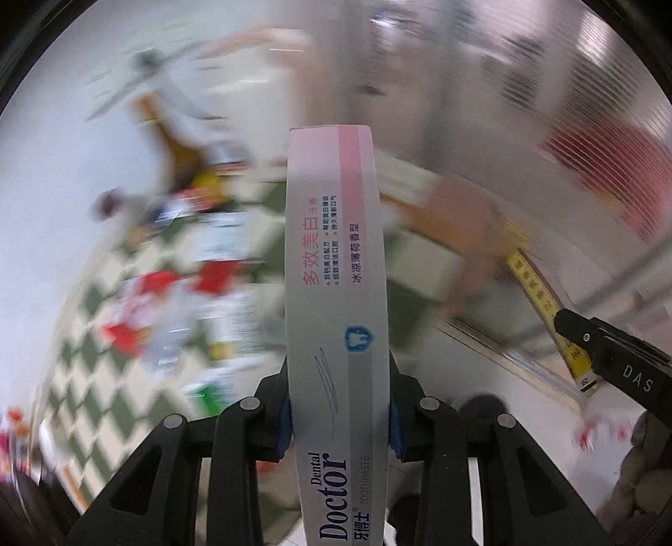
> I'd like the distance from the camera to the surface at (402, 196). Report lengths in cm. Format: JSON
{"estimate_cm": 40.0}
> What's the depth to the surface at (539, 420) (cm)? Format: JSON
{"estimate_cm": 80.2}
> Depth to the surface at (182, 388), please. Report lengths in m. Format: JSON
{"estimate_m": 0.293}
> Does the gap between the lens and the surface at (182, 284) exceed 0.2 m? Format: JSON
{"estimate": true}
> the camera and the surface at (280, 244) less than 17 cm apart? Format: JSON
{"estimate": false}
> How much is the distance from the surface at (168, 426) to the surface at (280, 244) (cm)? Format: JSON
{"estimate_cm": 33.6}
